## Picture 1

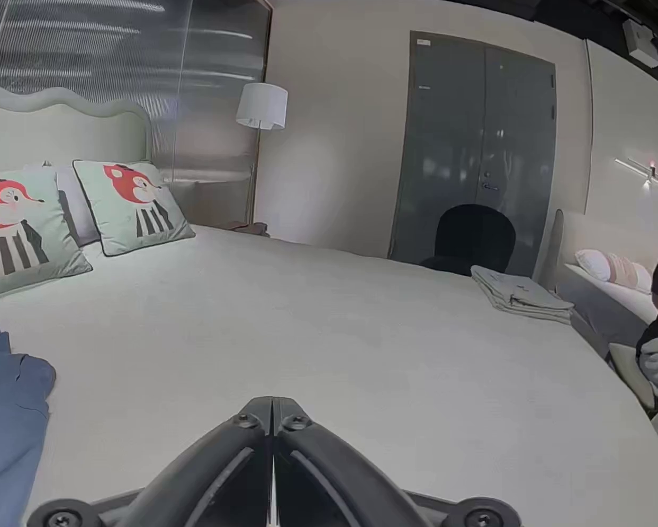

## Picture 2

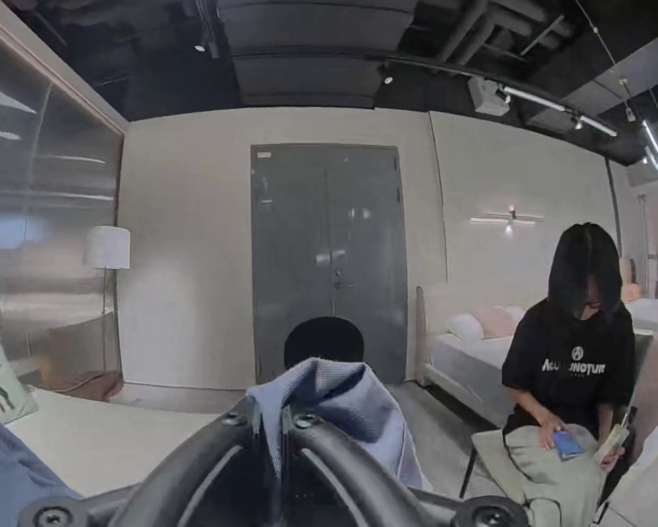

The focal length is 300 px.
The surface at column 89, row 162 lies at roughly 193 cm from the camera.
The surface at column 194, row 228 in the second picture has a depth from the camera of 253 cm.
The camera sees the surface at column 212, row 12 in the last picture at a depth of 143 cm.
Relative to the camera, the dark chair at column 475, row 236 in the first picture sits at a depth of 169 cm.
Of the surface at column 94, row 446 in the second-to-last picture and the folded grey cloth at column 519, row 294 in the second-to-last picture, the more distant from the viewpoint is the folded grey cloth at column 519, row 294 in the second-to-last picture.
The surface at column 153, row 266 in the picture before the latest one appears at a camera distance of 75 cm.
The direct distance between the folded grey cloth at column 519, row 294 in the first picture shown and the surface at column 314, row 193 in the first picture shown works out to 215 cm.
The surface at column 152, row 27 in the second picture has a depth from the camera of 207 cm.
